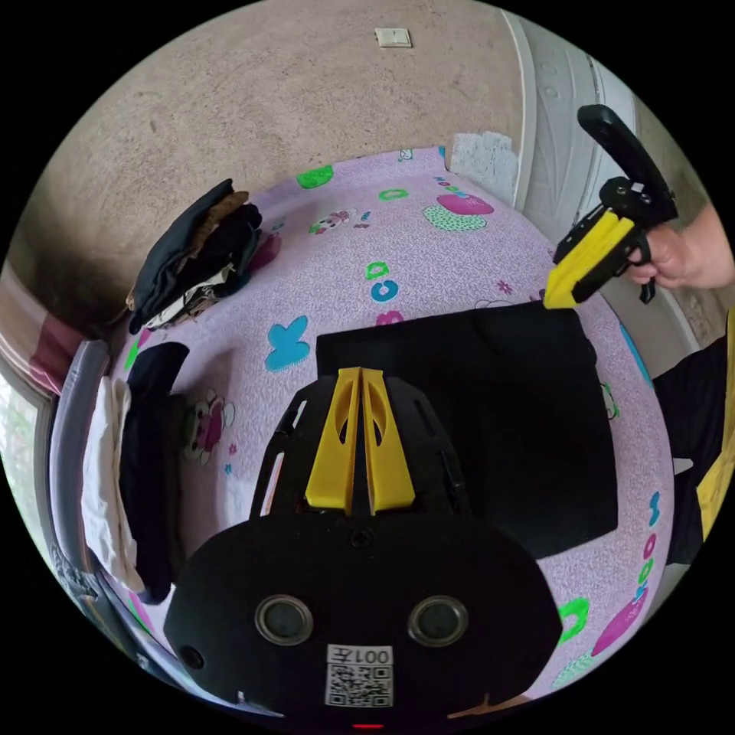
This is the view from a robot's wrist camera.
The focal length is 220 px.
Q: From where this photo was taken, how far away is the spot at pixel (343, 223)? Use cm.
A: From where the picture was taken, the spot at pixel (343, 223) is about 38.9cm away.
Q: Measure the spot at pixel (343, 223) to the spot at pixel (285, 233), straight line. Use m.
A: The real-world distance between the spot at pixel (343, 223) and the spot at pixel (285, 233) is approximately 0.152m.
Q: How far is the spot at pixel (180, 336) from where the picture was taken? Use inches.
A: Seen from the camera, the spot at pixel (180, 336) lies at a depth of 13.7in.
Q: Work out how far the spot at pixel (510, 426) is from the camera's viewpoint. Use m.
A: Looking through the camera, the spot at pixel (510, 426) is about 0.172m away.
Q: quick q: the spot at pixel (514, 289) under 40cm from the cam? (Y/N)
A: Y
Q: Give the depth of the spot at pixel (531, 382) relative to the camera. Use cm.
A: The spot at pixel (531, 382) lies at roughly 17.7cm from the camera.
